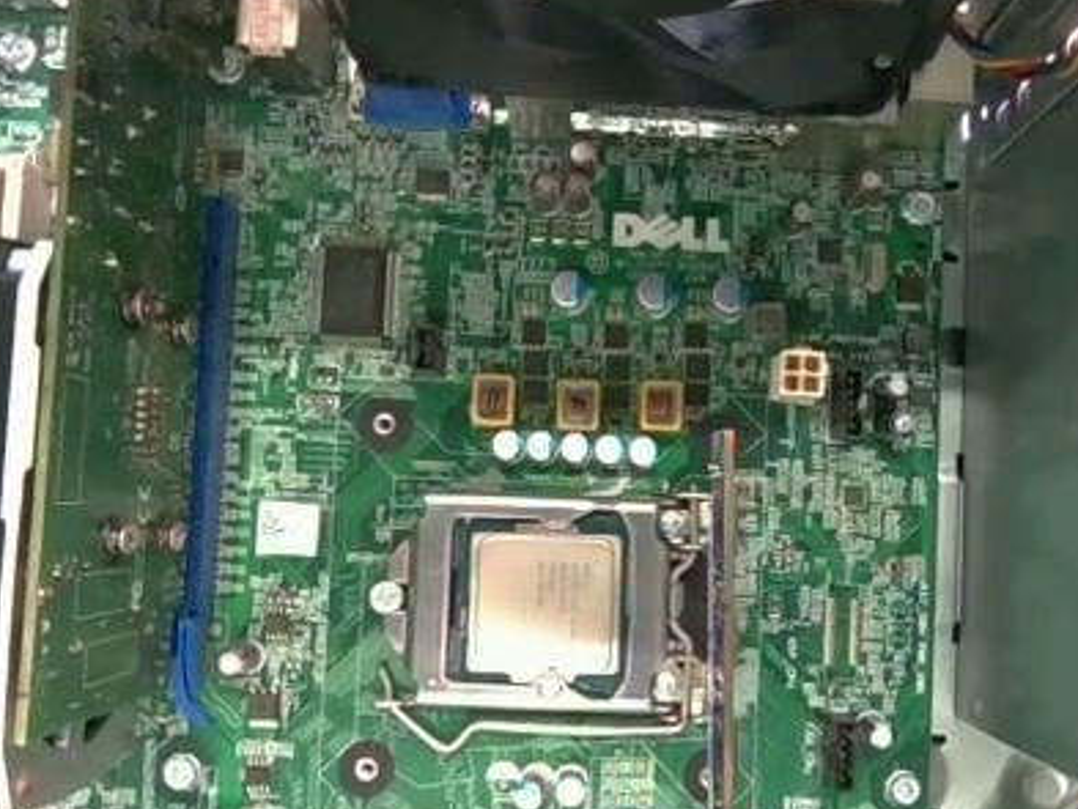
How wide is the processor socket located at [544, 601] where the fingers would close on it? (Unit: meters) Return JSON.
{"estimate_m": 0.058}

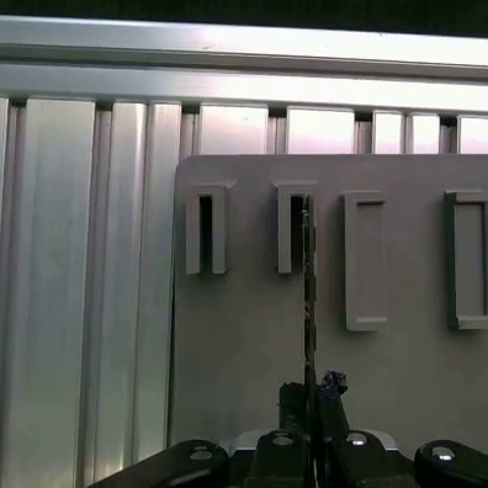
How wide is the matching narrow block located at [365, 228] where the fingers would close on it? (Unit: meters) Return JSON.
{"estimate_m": 0.017}

